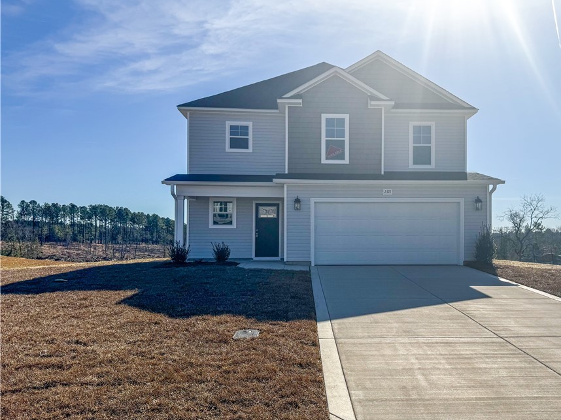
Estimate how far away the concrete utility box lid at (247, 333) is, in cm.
582.0
